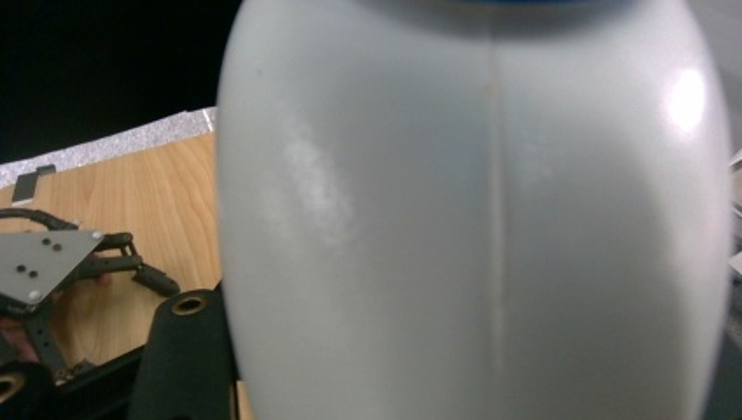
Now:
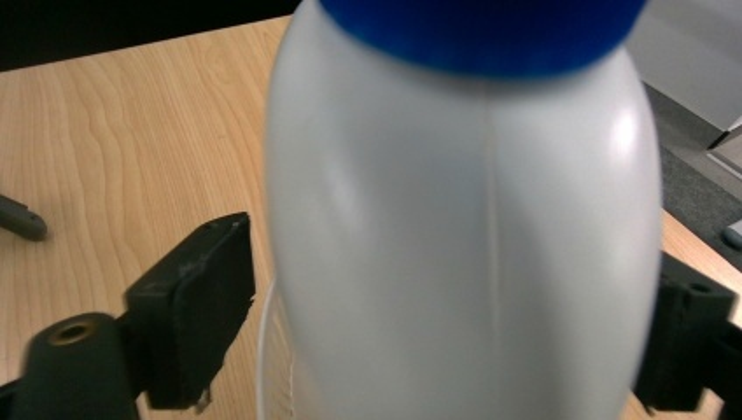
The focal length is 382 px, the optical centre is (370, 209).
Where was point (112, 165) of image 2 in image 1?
[212, 236]
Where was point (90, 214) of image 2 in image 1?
[202, 276]
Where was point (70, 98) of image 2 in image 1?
[172, 179]
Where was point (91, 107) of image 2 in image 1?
[189, 186]
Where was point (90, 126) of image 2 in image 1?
[190, 203]
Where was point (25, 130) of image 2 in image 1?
[144, 206]
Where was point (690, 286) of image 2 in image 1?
on the gripper
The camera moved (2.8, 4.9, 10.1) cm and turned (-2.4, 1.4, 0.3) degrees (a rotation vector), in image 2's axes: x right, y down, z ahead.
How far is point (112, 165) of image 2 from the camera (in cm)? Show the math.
Match in image 1: (212, 236)
Lens distortion: small
With the camera's turn undone = (212, 236) rotated by (2.4, -1.4, -0.3) degrees = (201, 221)
Disparity in x = 201 - 112 = 89 px
Pixels from centre = 201 - 370 = -169 px
Depth = (focal length * move right - pixels from centre * move ahead) / disparity = (382 * 2.8 - (-169) * 10.1) / 89 = (1069.6 - (-1706.9)) / 89 = 2776.5 / 89 = 31.2 cm
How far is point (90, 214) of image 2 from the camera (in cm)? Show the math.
Match in image 1: (202, 276)
Lens distortion: small
With the camera's turn undone = (202, 276) rotated by (2.4, -1.4, -0.3) degrees = (192, 261)
Disparity in x = 192 - 90 = 102 px
Pixels from centre = 192 - 370 = -178 px
Depth = (focal length * move right - pixels from centre * move ahead) / disparity = (382 * 2.8 - (-178) * 10.1) / 102 = (1069.6 - (-1797.8)) / 102 = 2867.4 / 102 = 28.1 cm
